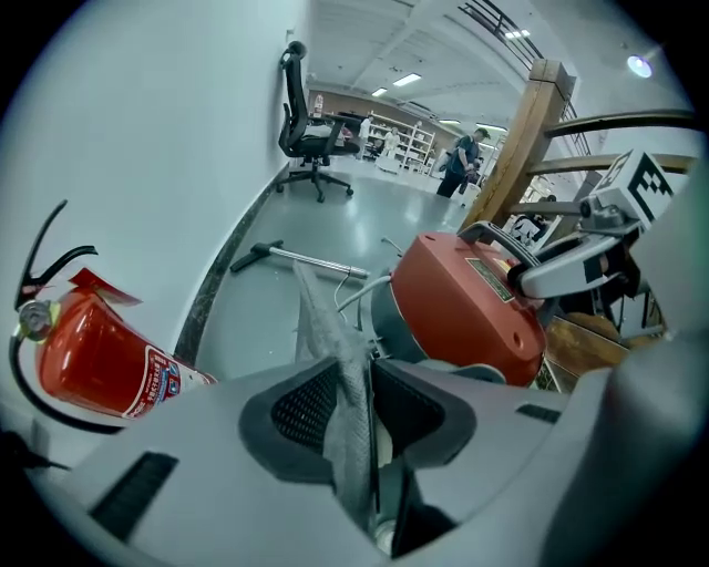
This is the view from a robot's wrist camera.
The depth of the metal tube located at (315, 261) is 0.634 m.
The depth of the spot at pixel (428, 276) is 0.137 m.
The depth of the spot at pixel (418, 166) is 4.340 m.
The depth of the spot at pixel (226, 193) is 0.525 m.
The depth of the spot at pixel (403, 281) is 0.165 m.
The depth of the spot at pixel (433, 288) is 0.132 m.
